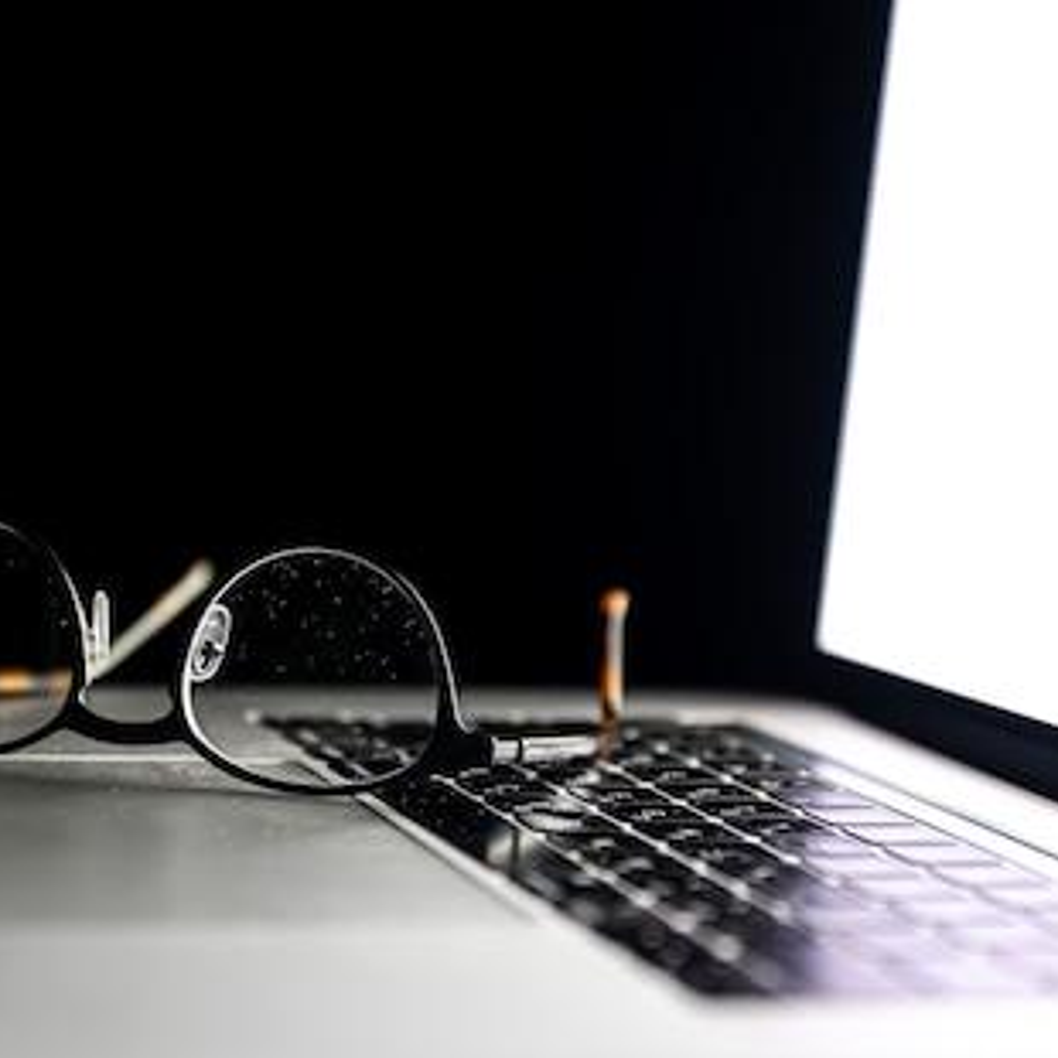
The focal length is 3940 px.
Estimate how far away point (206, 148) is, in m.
0.81
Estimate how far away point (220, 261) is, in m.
0.81
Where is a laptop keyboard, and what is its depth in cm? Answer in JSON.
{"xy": [790, 878], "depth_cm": 61.5}
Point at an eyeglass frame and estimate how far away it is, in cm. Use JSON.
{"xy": [175, 721], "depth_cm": 68.4}
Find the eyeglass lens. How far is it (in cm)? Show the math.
Location: (315, 670)
Edges: (182, 667), (448, 677)
Size in pixels = sqrt((448 - 182)^2 + (677 - 667)^2) = 266 px
True size: about 4.7 cm
Distance from the camera = focal length * true size / size in pixels = 3940 * 4.7 / 266 = 69.6 cm
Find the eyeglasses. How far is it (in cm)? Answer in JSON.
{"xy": [237, 680], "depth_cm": 69.6}
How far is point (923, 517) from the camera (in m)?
0.74
